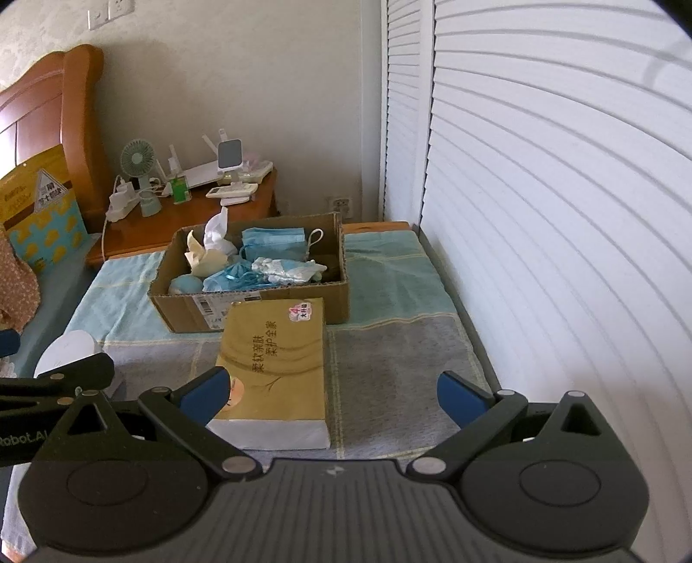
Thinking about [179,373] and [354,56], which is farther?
[354,56]

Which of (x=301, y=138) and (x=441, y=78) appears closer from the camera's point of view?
(x=441, y=78)

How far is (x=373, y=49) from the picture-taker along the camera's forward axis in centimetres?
71.2

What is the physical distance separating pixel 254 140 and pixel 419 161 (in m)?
0.621

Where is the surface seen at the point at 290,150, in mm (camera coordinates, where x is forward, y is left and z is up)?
(929, 139, 457)

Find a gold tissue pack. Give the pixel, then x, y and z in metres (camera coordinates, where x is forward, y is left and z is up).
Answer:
(277,359), at (0.260, 0.048, -0.051)

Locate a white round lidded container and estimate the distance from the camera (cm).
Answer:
(67, 348), 25.8 cm

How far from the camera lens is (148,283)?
17.45 inches

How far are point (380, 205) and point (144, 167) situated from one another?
0.734 meters

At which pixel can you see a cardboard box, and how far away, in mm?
(190, 309), 334 mm

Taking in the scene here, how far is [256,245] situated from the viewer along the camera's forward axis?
400mm

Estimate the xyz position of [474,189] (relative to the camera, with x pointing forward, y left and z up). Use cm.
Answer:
(32.9, -15.9, 12.2)

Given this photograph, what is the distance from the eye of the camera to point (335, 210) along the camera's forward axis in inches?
42.90

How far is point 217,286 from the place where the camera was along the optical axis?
0.339 meters

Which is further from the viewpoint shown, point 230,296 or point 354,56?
point 354,56

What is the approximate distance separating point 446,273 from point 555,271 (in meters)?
0.233

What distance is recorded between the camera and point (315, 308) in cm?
30.4

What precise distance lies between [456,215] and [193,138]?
85.5 cm

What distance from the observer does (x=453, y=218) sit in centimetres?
39.9

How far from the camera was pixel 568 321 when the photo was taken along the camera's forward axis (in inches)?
7.68
